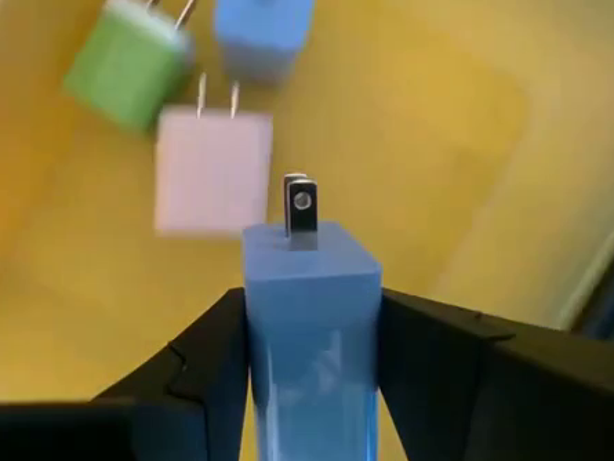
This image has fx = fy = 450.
Q: In the actual world, pixel <446, 363> is how far from the lavender cube located at <312, 311>? (Unit: centimeters)
A: 2.7 cm
Q: In the actual world, the yellow tray located at <480, 138> is how far from the pink cube located at <211, 169>? (Unit: centimeters)
A: 12.0 cm
Q: In the actual world, pixel <509, 124> is how far from pixel <104, 360>? (Unit: centimeters)
A: 20.5 cm
Q: In the actual world, pixel <113, 137> is how far from pixel <108, 253>? (Unit: centimeters)
A: 4.9 cm
